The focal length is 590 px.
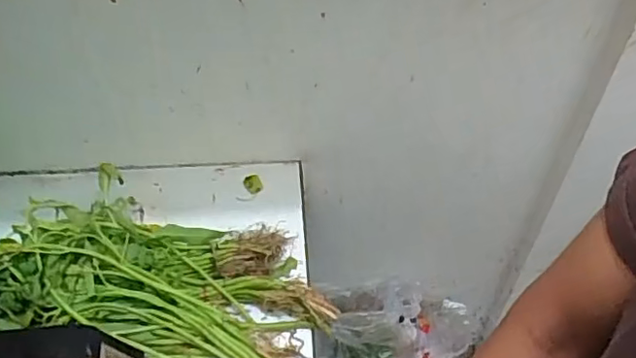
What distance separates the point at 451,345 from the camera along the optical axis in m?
1.201

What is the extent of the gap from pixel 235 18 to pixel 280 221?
29.9 cm

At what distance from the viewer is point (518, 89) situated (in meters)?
0.912

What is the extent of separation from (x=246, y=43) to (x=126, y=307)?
387 mm

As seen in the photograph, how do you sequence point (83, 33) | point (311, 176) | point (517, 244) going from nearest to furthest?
point (83, 33), point (311, 176), point (517, 244)

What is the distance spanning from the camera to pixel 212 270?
2.667 ft

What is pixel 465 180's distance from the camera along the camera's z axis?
1055 mm

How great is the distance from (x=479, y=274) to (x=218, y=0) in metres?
0.802

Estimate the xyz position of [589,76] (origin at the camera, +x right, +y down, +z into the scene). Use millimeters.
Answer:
(420, -159, 876)

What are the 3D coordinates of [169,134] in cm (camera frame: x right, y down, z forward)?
(-23.3, -7.1, 94.8)

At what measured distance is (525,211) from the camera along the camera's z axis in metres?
1.123

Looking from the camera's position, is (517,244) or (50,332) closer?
(50,332)

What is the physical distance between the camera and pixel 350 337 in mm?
1126

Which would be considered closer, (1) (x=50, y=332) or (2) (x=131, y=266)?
(1) (x=50, y=332)

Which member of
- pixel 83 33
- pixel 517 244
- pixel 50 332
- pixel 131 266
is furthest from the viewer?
pixel 517 244

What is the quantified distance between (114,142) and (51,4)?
23.5 centimetres

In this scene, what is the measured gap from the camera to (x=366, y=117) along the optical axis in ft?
3.104

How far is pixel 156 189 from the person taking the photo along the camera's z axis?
0.964m

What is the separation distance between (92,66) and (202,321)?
39.6 centimetres

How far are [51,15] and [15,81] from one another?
12.5 centimetres

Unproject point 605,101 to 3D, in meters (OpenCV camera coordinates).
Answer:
(0.431, -0.117, 0.849)

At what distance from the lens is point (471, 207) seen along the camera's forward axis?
110.3cm
